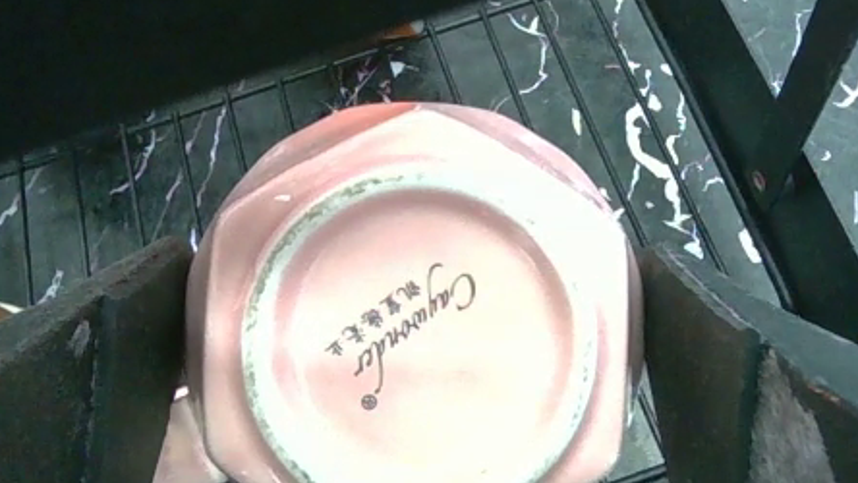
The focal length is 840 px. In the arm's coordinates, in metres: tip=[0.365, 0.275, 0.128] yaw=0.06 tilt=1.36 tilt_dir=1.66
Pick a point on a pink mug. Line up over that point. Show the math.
Pink mug: pixel (414, 300)
Spot straight below the gripper: (415, 262)
Offset right in the image ≈ 0.005 m
Offset up in the image ≈ -0.017 m
Image right, in the arm's axes = (cos(yaw), sin(yaw)) = (cos(0.06), sin(0.06)) = (0.998, 0.060)
Image up, in the arm's axes = (-sin(yaw), cos(yaw)) = (-0.060, 0.998)
Move = offset right × image right + offset up × image up = 0.005 × (0.998, 0.060) + (-0.017) × (-0.060, 0.998) = (0.006, -0.017) m
Goal = tip + move = (0.365, 0.275) + (0.006, -0.017) = (0.371, 0.258) m
Distance to move = √(0.006² + (-0.017)²) = 0.018 m
Lined up already (within 0.02 m)? 0.018 < 0.02, so yes
